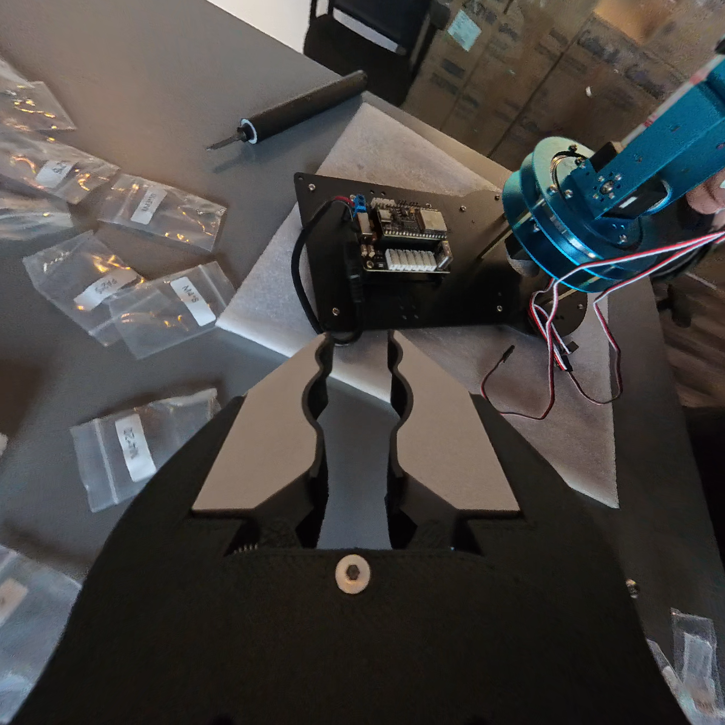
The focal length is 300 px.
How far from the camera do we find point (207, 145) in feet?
0.73

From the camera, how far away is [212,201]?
209mm

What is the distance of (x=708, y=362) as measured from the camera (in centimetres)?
231.1

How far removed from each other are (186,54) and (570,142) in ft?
1.03

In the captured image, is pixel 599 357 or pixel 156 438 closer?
pixel 156 438

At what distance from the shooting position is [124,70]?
22.1 cm

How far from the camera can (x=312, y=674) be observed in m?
0.04

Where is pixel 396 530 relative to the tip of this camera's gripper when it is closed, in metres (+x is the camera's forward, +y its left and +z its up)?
(0.021, -0.020, -0.111)

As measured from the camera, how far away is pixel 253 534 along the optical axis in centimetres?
6.4

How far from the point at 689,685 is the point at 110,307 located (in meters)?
0.42

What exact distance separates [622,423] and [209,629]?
0.34 metres

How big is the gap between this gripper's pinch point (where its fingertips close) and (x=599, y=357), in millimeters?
260

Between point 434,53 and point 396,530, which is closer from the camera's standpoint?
point 396,530

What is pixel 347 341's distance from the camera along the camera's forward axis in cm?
19.2

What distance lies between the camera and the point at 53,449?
13.7 cm

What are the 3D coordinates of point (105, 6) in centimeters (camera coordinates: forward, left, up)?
(23.5, 19.8, 27.4)

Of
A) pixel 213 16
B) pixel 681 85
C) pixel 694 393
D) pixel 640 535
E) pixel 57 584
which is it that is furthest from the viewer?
pixel 694 393

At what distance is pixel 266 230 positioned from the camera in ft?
0.71

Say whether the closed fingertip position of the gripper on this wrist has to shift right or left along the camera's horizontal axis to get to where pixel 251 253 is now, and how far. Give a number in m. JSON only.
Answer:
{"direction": "left", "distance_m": 0.075}

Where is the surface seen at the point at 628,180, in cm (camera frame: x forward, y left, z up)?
(18.5, -16.2, 11.1)

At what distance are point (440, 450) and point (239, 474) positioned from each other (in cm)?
4.9

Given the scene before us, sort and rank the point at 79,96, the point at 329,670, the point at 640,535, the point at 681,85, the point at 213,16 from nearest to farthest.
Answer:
the point at 329,670
the point at 79,96
the point at 640,535
the point at 213,16
the point at 681,85

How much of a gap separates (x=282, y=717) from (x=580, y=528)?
0.06 metres

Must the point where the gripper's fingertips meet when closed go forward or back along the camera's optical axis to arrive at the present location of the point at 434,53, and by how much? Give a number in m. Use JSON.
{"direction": "forward", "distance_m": 1.684}

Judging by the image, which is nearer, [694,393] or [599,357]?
[599,357]

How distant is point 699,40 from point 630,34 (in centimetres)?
34.0

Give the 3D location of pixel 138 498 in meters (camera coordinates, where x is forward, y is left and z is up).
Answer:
(0.066, 0.049, -0.030)
